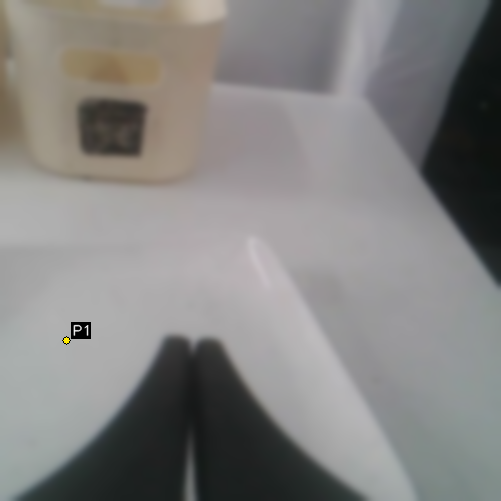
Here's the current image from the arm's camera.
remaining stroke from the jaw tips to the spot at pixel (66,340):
192mm.
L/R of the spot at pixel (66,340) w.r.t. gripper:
Left.
